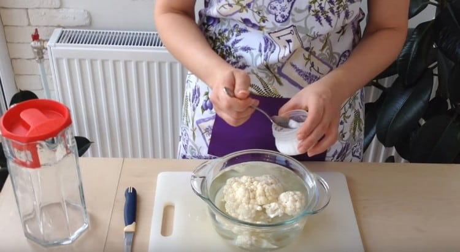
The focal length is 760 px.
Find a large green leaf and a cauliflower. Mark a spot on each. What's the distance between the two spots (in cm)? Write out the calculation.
Large green leaf: pixel (403, 109), depth ≈ 184.1 cm
Cauliflower: pixel (260, 198), depth ≈ 121.8 cm
Difference across the image ≈ 40.1 cm
Depth difference = 184.1 − 121.8 = 62.3 cm
Total distance = √(difference across the image² + depth difference²) = √(40.1² + 62.3²) = 74.1 cm
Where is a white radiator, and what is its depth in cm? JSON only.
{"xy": [129, 92], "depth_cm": 205.7}
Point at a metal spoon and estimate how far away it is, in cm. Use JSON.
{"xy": [272, 119], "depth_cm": 127.2}
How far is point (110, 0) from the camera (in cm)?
195.1
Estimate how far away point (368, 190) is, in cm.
134.6
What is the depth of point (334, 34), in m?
1.43
